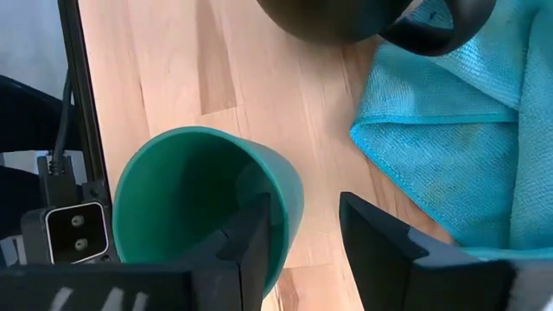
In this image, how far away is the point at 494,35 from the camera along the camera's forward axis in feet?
0.47

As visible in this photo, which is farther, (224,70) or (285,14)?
(224,70)

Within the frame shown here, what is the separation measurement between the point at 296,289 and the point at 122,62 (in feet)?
0.77

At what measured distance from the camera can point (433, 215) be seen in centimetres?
17.9

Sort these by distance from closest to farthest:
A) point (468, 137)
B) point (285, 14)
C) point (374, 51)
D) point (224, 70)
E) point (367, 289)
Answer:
point (367, 289) < point (285, 14) < point (468, 137) < point (374, 51) < point (224, 70)

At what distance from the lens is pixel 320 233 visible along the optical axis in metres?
0.20

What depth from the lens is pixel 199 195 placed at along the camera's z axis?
0.17m

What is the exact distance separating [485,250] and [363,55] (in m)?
0.14

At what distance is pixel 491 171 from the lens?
0.544 ft

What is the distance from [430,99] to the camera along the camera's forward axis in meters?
0.17

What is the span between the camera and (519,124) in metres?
0.15

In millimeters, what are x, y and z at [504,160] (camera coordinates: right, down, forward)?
(130, 2, 163)

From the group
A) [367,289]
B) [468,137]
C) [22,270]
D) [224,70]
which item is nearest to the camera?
[22,270]

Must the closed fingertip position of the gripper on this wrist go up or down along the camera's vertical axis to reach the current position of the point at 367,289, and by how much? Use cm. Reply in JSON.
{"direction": "down", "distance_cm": 2.0}

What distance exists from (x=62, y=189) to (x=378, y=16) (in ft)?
0.82

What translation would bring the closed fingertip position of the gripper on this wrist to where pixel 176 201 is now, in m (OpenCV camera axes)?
(-0.067, 0.006, 0.041)

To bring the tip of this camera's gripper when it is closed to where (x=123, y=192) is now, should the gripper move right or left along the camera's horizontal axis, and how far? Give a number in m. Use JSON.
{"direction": "left", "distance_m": 0.077}

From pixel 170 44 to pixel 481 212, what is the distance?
0.26 m

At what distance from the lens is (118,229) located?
11.6 cm

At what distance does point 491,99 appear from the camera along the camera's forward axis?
0.16 m

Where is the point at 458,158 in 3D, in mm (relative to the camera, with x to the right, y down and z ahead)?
(108, 1, 171)

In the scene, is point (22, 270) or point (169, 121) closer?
point (22, 270)

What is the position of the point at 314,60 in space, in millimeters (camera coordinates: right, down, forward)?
(23, -68, 200)

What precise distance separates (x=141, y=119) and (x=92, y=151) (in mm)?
59

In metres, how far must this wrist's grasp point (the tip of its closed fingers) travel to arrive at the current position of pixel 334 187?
0.09

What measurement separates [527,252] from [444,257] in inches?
4.68

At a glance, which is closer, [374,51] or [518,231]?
[518,231]
